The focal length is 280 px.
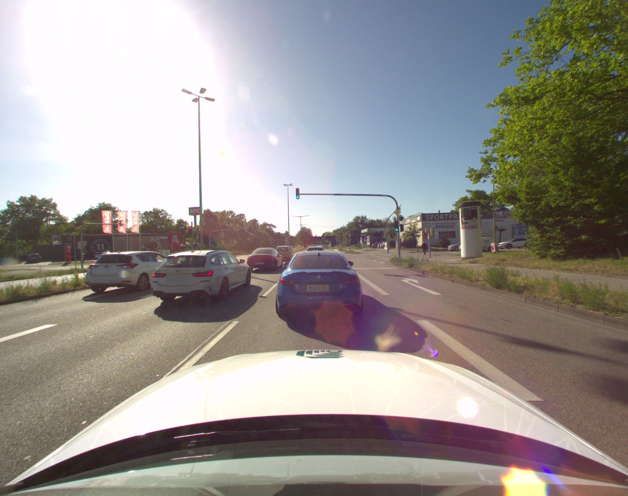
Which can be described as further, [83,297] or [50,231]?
[50,231]

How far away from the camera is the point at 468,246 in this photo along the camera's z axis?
19893 millimetres

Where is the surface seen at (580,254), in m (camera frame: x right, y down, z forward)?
(11.41, 0.28, 12.07)

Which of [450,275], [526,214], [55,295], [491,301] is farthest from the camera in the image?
[526,214]

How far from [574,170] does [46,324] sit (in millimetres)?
17358

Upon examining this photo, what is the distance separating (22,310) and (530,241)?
66.6 ft

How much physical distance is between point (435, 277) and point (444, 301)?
234 inches

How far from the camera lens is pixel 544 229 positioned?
1296 centimetres

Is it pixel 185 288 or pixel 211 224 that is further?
pixel 211 224

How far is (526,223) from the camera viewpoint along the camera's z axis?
13782 mm

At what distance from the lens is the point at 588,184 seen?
35.6 feet

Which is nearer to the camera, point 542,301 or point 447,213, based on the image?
point 542,301

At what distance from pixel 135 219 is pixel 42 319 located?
52.9m

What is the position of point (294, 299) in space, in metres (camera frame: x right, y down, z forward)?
(-0.36, 0.96, 5.34)

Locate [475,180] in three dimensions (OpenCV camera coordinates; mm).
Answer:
(12993, -5387, 22679)

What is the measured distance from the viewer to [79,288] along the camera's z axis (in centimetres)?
1078

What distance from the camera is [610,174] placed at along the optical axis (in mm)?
11401

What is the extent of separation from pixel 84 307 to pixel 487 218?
5926 centimetres

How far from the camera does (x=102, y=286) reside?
9.93 m

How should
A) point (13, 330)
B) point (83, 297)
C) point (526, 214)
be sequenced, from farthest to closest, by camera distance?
1. point (526, 214)
2. point (83, 297)
3. point (13, 330)

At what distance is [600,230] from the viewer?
11595 mm

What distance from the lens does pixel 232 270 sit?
8976 mm

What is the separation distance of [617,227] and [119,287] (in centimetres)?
1874
